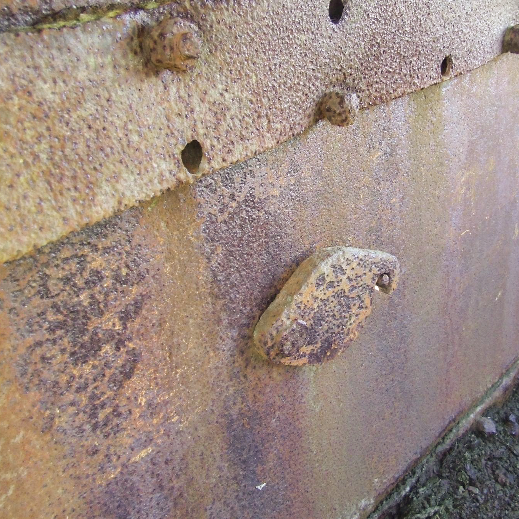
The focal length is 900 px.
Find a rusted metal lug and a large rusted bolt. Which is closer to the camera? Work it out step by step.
Rusted metal lug: pixel (324, 305), depth ≈ 80.4 cm
Large rusted bolt: pixel (173, 45), depth ≈ 59.4 cm
Depths: 59.4 < 80.4
Answer: large rusted bolt
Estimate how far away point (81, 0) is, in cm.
56.5
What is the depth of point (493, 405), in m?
1.398
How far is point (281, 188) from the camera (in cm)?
78.7
